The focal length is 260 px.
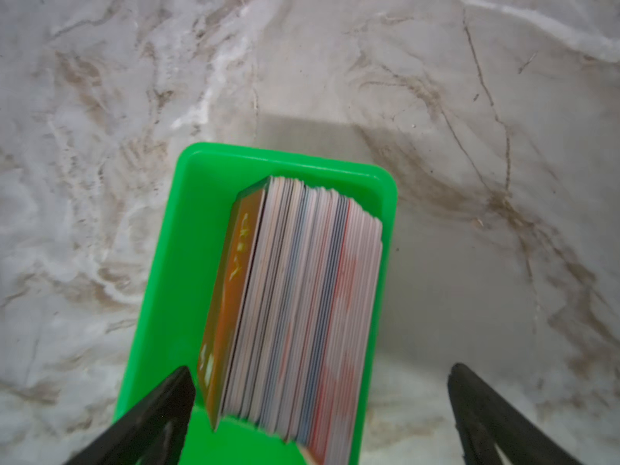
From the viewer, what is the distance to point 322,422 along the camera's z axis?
90 mm

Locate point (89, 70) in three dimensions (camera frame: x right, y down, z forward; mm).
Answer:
(-154, -106, 189)

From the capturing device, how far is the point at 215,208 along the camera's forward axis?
5.28 inches

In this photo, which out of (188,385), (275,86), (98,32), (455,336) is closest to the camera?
(188,385)

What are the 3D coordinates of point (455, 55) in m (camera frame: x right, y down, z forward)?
(0.082, -0.093, 0.142)

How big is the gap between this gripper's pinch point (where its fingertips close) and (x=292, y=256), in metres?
0.043

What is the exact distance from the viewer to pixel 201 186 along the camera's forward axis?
125 millimetres

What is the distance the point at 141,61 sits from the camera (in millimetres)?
182

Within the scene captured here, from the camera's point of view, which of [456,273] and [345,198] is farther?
[456,273]

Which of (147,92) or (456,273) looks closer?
(456,273)

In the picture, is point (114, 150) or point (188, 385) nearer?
point (188, 385)

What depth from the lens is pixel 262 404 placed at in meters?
0.094

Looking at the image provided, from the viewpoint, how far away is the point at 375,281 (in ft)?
0.307

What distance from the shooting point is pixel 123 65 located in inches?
7.26

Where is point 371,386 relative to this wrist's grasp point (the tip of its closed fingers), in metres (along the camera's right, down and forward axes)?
(0.025, 0.021, 0.032)

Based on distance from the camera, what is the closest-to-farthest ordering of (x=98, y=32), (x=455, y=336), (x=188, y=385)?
(x=188, y=385) < (x=455, y=336) < (x=98, y=32)

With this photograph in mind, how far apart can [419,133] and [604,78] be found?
3.74 inches

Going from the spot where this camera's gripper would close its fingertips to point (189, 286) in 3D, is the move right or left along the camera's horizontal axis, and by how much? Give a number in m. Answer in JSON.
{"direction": "left", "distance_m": 0.062}

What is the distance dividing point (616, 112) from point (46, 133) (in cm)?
34.1

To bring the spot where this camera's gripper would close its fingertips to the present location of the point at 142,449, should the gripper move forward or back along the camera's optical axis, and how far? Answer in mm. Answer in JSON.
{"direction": "back", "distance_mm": 23}

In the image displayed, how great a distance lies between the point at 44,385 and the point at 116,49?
0.206 metres

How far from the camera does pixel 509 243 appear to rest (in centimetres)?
12.4

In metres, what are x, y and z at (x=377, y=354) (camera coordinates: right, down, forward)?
(0.034, 0.057, 0.129)

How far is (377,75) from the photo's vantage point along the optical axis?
0.149 meters

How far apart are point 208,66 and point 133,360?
161mm

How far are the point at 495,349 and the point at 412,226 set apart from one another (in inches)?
2.61
